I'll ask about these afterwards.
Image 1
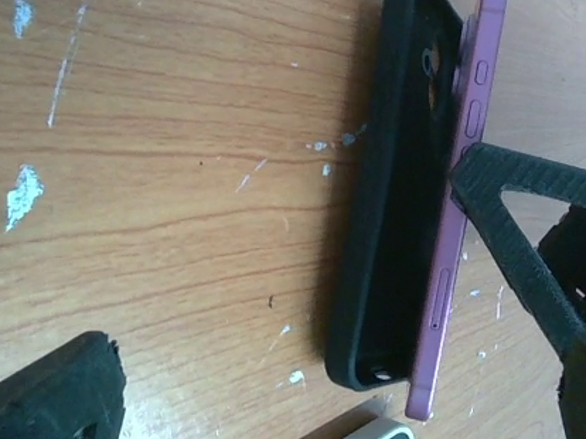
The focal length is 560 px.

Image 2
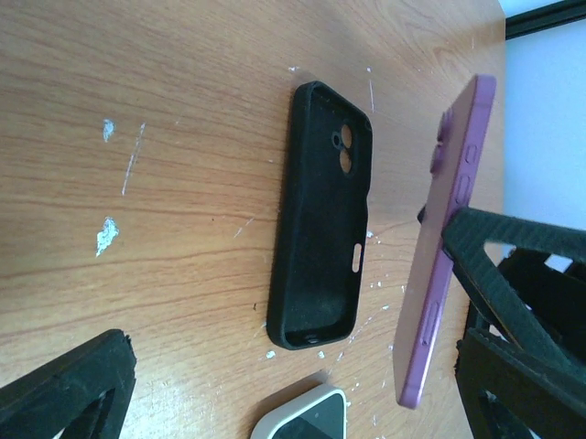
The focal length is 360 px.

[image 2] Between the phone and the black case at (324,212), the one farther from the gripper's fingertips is the black case.
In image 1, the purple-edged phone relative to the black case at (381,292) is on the right.
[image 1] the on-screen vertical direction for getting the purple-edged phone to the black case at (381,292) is down
